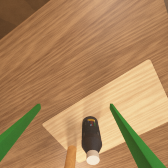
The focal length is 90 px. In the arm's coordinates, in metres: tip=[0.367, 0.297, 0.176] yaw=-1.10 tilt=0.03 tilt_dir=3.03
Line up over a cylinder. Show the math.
Cylinder: pixel (71, 157)
Where the gripper would land: (80, 76)
Gap right in the picture ≈ -0.033 m
Gap up in the picture ≈ -0.274 m
Picture right, in the arm's axes = (cos(yaw), sin(yaw)) = (cos(-1.10), sin(-1.10)) = (0.454, -0.891)
Picture up, in the arm's axes = (-sin(yaw), cos(yaw)) = (0.891, 0.454)
Move = gap right * picture right + gap up * picture up = -0.033 * (0.454, -0.891) + (-0.274) * (0.891, 0.454) = (-0.259, -0.095) m
Goal = tip + move = (0.367, 0.297) + (-0.259, -0.095) = (0.108, 0.202) m
Length of the move = sqrt((-0.259)^2 + (-0.095)^2) = 0.276 m
Lined up before the move (within 0.02 m)? 0.276 >= 0.02, so no
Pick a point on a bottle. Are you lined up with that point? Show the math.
Bottle: pixel (91, 140)
Where the gripper would land: (80, 76)
Gap right in the picture ≈ 0.030 m
Gap up in the picture ≈ -0.143 m
Picture right, in the arm's axes = (cos(yaw), sin(yaw)) = (cos(-1.10), sin(-1.10)) = (0.454, -0.891)
Picture up, in the arm's axes = (-sin(yaw), cos(yaw)) = (0.891, 0.454)
Move = gap right * picture right + gap up * picture up = 0.030 * (0.454, -0.891) + (-0.143) * (0.891, 0.454) = (-0.114, -0.092) m
Goal = tip + move = (0.367, 0.297) + (-0.114, -0.092) = (0.253, 0.205) m
Length of the move = sqrt((-0.114)^2 + (-0.092)^2) = 0.146 m
Lined up (within 0.02 m)? 0.146 >= 0.02, so no
